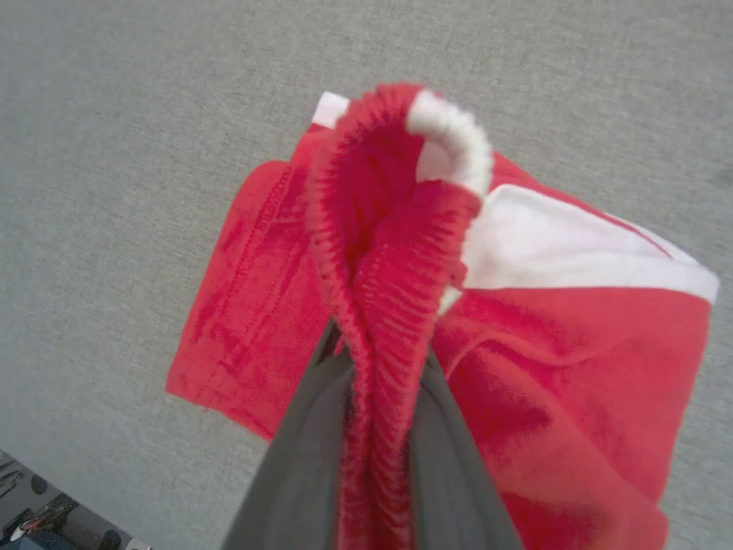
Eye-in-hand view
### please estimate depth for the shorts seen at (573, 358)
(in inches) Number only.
5.6

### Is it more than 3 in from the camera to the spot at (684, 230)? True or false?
True.

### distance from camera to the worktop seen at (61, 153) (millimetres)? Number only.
194

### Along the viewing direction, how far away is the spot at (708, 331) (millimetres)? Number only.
140

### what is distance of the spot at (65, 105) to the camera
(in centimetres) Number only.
19.6

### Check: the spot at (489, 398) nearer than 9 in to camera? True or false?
True.

